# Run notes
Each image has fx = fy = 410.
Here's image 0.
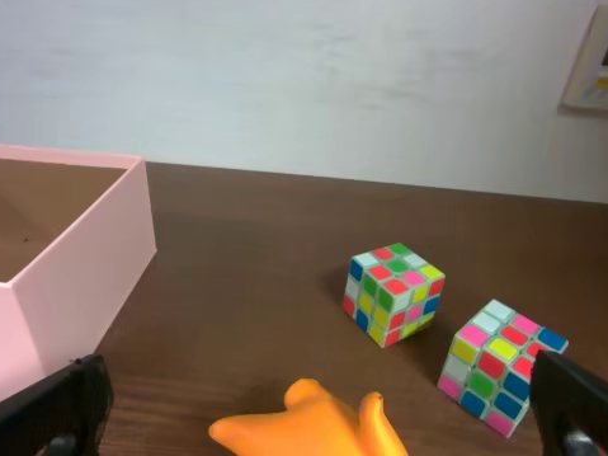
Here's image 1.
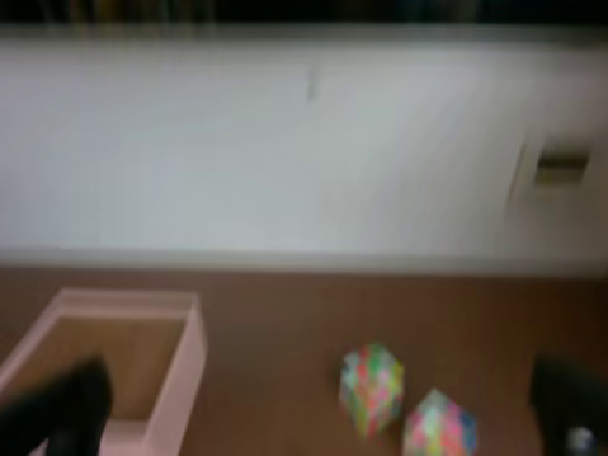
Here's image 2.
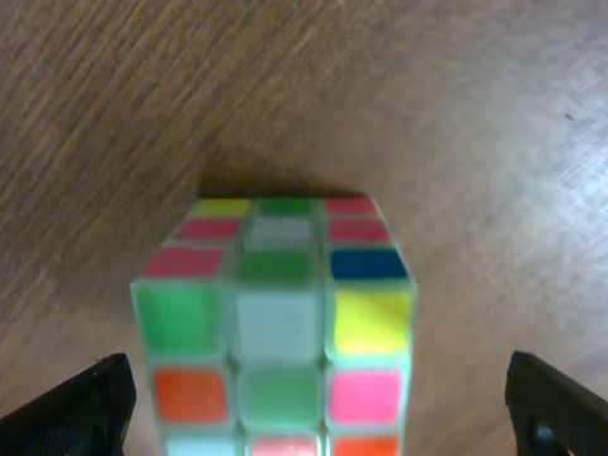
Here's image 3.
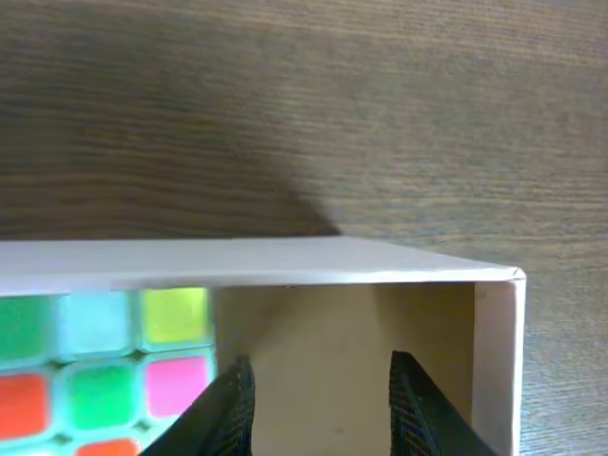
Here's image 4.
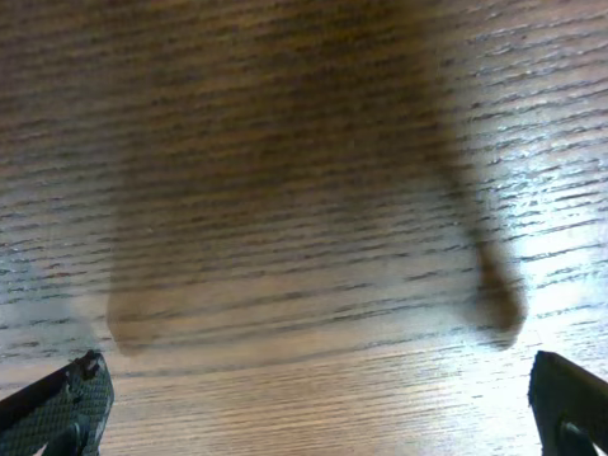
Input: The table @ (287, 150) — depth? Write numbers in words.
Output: Three inches
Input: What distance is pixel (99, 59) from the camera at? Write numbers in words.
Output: Three inches
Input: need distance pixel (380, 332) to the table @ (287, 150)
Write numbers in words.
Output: Two inches
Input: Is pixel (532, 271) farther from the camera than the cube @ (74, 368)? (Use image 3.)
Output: Yes
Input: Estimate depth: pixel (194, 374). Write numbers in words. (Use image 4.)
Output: Four inches
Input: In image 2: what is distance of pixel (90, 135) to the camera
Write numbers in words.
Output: Five inches
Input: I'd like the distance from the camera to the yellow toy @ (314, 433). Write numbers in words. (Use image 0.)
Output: Eight inches
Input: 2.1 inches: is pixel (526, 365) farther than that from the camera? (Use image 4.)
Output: Yes
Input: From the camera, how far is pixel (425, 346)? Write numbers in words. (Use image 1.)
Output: Twenty-four inches
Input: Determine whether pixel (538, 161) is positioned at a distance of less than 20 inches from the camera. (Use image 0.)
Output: No
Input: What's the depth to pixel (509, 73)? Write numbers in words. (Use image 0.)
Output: Twenty-one inches
